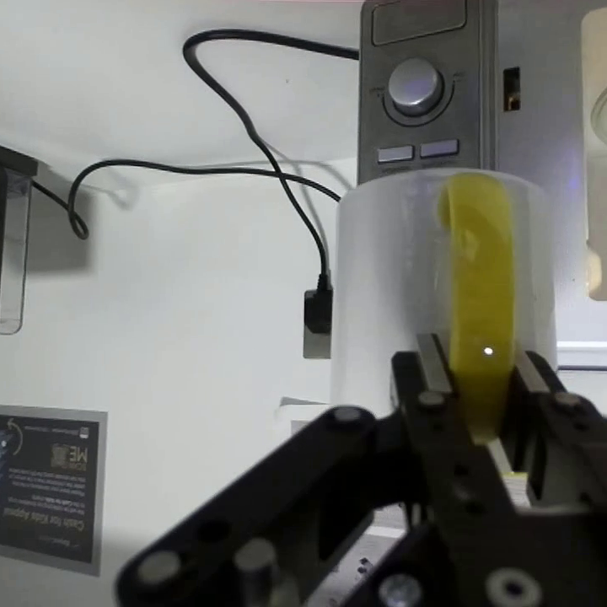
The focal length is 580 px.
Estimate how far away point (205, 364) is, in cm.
78.7
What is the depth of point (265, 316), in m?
0.753
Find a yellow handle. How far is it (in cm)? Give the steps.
Pixel: (474, 205)
Edge pixels: (452, 309), (514, 306)
Span in the image = sqrt((514 - 452)^2 + (309 - 306)^2) = 62 px
Physical span: about 1.6 cm
Distance = focal length * physical span / span in the image = 580 * 1.6 / 62 = 15.0 cm
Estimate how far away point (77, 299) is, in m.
0.899
